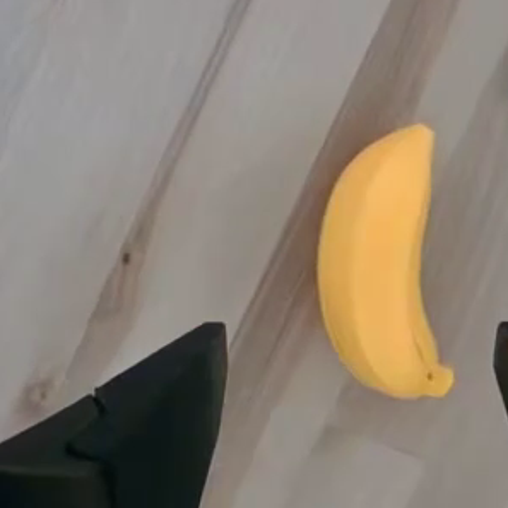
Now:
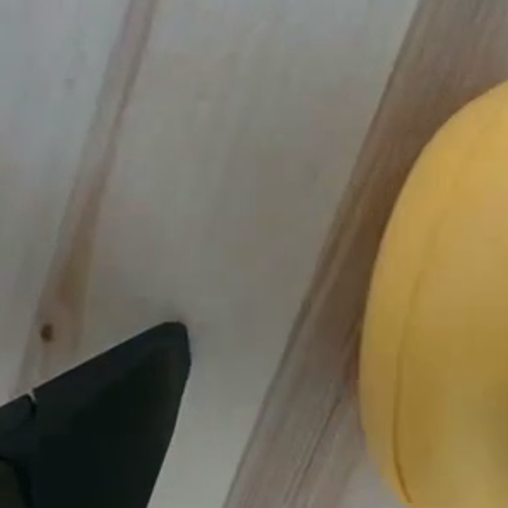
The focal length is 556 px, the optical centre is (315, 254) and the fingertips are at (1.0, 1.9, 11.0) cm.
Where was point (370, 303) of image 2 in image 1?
[319, 254]
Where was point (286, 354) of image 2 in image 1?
[258, 289]
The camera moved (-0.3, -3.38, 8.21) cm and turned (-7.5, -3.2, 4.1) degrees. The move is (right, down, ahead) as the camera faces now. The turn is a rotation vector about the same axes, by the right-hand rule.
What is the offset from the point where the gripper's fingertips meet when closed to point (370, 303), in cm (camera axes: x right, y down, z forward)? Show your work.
Same point in image 1: (319, 254)
Lens distortion: small
With the camera's turn undone = (319, 254) rotated by (7.5, 3.2, -4.1) degrees = (348, 179)
Parallax in y = 179 - 303 = -124 px
Pixels from centre = 179 - 254 = -75 px
Depth = (focal length * move down - pixels from centre * move ahead) / parallax = (556 * (-3.38) - (-75) * 8.21) / (-124) = (-1879.28 - (-615.75)) / (-124) = -1263.53 / (-124) = 10.2 cm
Right of the camera = (x - centre x) * depth / focal length = (370 - 315) * 10.2 / 556 = 1.0 cm
Down from the camera = (y - centre y) * depth / focal length = (303 - 254) * 10.2 / 556 = 0.9 cm
Offset = (right, down, depth) - fingertips = (1.0, 0.9, 10.2) - (1.0, 1.9, 11.0) = (0.0, -1.0, -0.8) cm
Is that point where the fingertips would close? maybe
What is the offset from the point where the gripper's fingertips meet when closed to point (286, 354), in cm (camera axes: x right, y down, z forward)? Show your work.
Same point in image 1: (258, 289)
Lens distortion: small
With the camera's turn undone = (258, 289) rotated by (7.5, 3.2, -4.1) degrees = (289, 219)
Parallax in y = 219 - 354 = -135 px
Pixels from centre = 219 - 254 = -35 px
Depth = (focal length * move down - pixels from centre * move ahead) / parallax = (556 * (-3.38) - (-35) * 8.21) / (-135) = (-1879.28 - (-287.35)) / (-135) = -1591.93 / (-135) = 11.8 cm
Right of the camera = (x - centre x) * depth / focal length = (286 - 315) * 11.8 / 556 = -0.6 cm
Down from the camera = (y - centre y) * depth / focal length = (354 - 254) * 11.8 / 556 = 2.1 cm
Offset = (right, down, depth) - fingertips = (-0.6, 2.1, 11.8) - (1.0, 1.9, 11.0) = (-1.6, 0.2, 0.8) cm
Is that point where the fingertips would close? maybe
